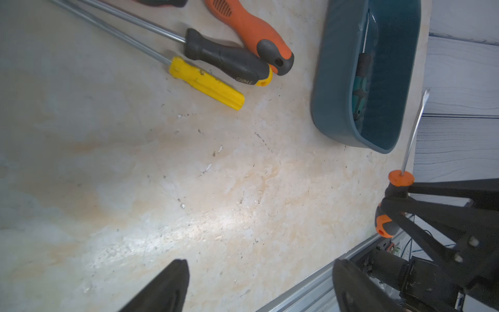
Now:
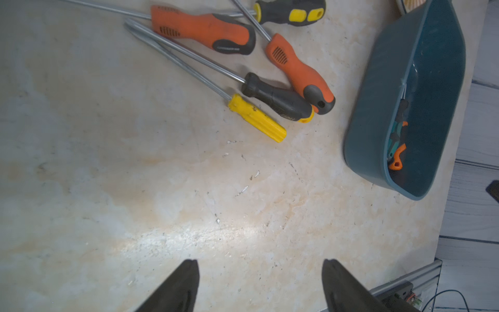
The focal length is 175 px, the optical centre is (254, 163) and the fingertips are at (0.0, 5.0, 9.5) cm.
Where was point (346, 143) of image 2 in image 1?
[314, 106]
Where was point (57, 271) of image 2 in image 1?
out of view
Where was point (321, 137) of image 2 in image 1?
[286, 102]
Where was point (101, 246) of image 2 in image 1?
[37, 257]
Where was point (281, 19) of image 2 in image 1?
out of view
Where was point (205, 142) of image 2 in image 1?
[150, 118]
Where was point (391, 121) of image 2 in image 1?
[352, 73]
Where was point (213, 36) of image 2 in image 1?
out of view
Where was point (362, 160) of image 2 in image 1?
[331, 121]
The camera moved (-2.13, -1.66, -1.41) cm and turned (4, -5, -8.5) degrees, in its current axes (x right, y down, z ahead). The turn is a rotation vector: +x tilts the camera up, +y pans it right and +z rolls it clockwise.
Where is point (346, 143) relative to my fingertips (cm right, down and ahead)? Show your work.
Match in image 1: (314, 106)
Lens distortion: small, but non-square pixels can throw off triangulation
Depth ≈ 25.5 cm
Right of the camera ≈ 13.4 cm
Down from the camera ≈ -2.7 cm
From the fingertips = (right, down, depth) - fingertips = (13.4, -2.7, 25.5) - (0.0, 5.0, 9.5) = (13.4, -7.7, 16.0) cm
Would the fingertips close on that exact spot? no
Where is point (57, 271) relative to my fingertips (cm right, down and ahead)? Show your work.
Match in image 1: out of view, so can't triangulate
Depth ≈ 13.1 cm
Right of the camera ≈ -14.9 cm
Down from the camera ≈ 7.5 cm
From the fingertips = (right, down, depth) - fingertips = (-14.9, 7.5, 13.1) - (0.0, 5.0, 9.5) = (-14.9, 2.5, 3.6) cm
Would the fingertips close on that exact spot? no
